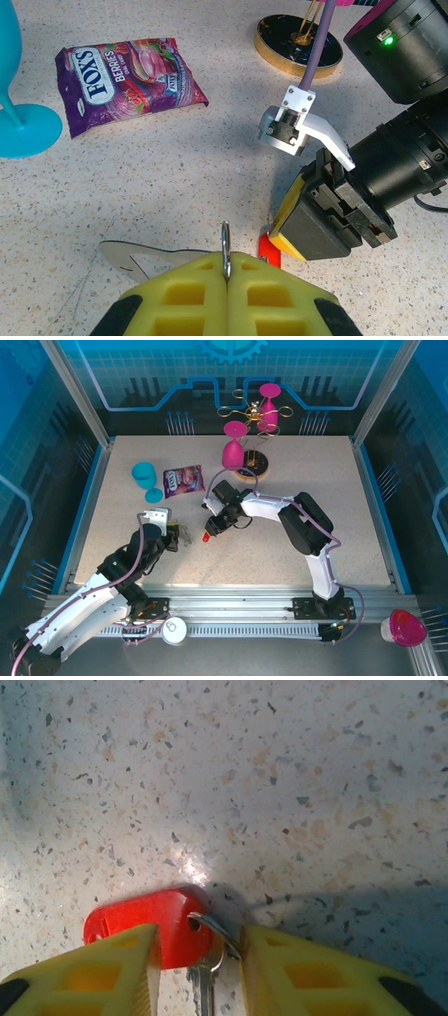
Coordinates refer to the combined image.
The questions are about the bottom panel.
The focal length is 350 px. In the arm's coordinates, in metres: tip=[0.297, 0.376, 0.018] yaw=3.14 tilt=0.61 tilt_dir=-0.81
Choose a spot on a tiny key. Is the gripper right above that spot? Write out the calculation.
Tiny key: pixel (176, 928)
Spot straight below the gripper: (202, 939)
Error right in the image ≈ -0.007 m
Error up in the image ≈ 0.003 m
Image right, in the arm's axes = (cos(yaw), sin(yaw)) = (cos(3.14), sin(3.14)) = (-1.000, 0.002)
Image up, in the arm's axes = (-sin(yaw), cos(yaw)) = (-0.002, -1.000)
Move = error right × image right + error up × image up = -0.007 × (-1.000, 0.002) + 0.003 × (-0.002, -1.000) = (0.007, -0.003) m
Target = tip + move = (0.297, 0.376) + (0.007, -0.003) = (0.304, 0.373) m
Distance to move = √(0.007² + (-0.003)²) = 0.008 m
Lined up (within 0.02 m)? 0.008 < 0.02, so yes
